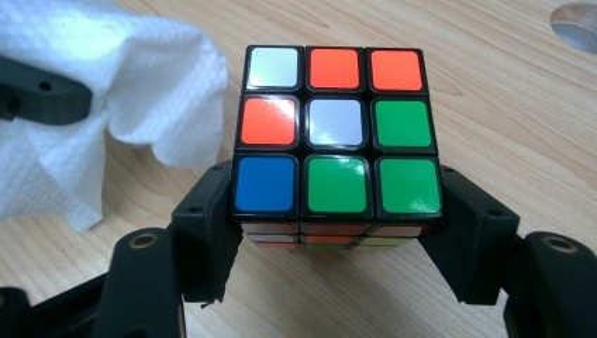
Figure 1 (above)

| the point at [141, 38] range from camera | 0.095 metres |
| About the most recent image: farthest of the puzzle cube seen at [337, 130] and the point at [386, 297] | The point at [386, 297] |
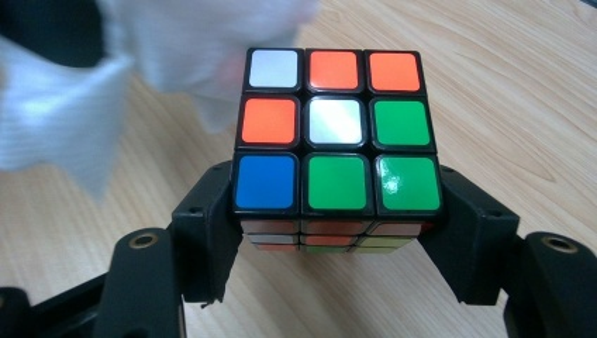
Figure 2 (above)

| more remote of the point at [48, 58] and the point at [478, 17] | The point at [478, 17] |
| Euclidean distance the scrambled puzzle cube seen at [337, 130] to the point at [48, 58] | 0.072 metres |
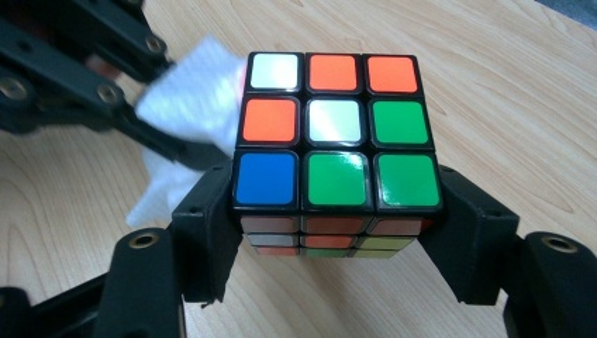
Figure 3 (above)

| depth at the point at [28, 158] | 0.210 metres |
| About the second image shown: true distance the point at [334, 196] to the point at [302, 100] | 0.030 metres |
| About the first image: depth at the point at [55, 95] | 0.092 metres |
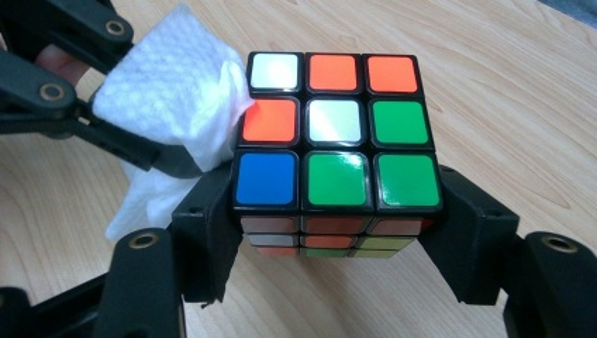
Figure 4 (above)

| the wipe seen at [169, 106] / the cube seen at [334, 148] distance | 0.043 metres |
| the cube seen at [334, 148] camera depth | 0.075 metres |
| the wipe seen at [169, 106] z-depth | 0.078 metres |
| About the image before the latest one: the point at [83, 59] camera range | 0.123 metres |
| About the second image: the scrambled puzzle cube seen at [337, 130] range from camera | 0.077 metres |
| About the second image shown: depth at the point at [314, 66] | 0.086 metres |
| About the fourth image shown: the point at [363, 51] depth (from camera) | 0.262 metres |
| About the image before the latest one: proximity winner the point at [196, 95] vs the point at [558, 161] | The point at [196, 95] |
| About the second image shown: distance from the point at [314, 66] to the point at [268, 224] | 0.045 metres |
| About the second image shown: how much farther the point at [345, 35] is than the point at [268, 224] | 0.173 metres |
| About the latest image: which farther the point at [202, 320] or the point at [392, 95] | The point at [202, 320] |
